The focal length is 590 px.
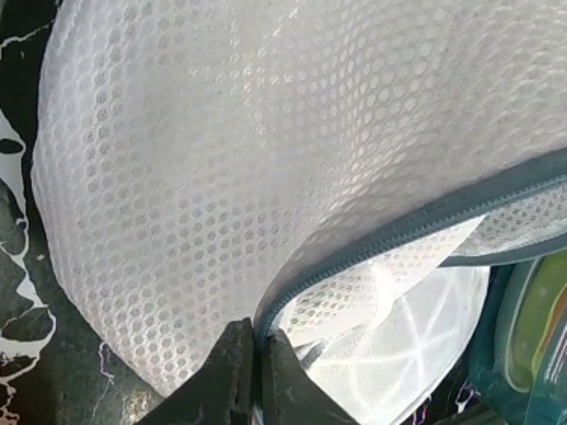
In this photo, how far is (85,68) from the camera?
0.511 ft

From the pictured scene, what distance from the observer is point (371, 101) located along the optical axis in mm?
137

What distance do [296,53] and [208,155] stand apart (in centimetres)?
3.6

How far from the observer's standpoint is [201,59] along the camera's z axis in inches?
6.31

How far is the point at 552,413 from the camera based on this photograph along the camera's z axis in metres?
0.342

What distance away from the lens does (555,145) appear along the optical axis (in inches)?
4.54

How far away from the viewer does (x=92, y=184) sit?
166mm

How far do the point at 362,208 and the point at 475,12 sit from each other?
0.170 ft

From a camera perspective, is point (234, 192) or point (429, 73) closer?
point (429, 73)

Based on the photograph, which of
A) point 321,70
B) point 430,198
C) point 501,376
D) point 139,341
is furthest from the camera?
point 501,376

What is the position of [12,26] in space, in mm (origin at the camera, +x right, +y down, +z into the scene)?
(-73, -50, 160)

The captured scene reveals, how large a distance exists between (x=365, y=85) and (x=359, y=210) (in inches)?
1.38

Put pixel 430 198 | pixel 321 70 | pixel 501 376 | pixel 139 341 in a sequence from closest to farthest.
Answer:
1. pixel 430 198
2. pixel 321 70
3. pixel 139 341
4. pixel 501 376

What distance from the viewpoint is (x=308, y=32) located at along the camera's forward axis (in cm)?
15.3

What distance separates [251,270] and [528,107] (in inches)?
3.12

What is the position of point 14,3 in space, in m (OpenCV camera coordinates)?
(-0.072, -0.056, 0.159)

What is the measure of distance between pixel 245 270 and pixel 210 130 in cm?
4.0

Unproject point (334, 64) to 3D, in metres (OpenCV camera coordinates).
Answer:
(0.012, -0.036, 0.147)

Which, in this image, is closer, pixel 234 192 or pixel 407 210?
pixel 407 210

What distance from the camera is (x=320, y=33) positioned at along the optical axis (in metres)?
0.151

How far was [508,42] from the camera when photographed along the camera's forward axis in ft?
0.418

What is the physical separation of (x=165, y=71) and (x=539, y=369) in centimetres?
28.9

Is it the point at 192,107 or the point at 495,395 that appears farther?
the point at 495,395
